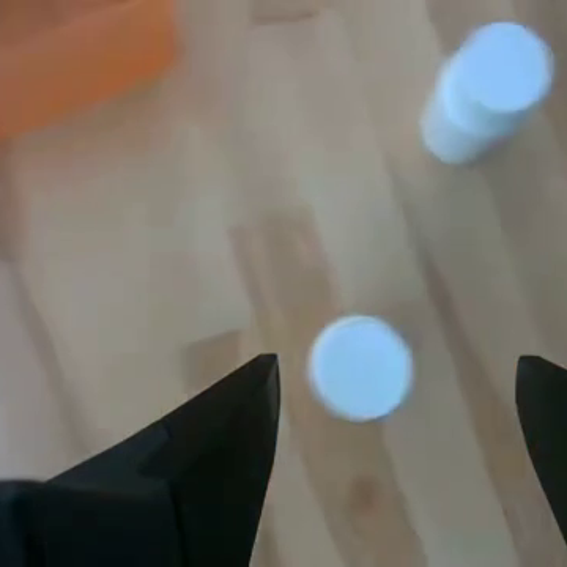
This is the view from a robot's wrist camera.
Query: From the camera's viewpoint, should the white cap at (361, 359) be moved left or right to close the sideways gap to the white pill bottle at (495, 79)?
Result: Right
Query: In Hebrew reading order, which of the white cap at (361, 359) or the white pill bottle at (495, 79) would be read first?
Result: The white pill bottle
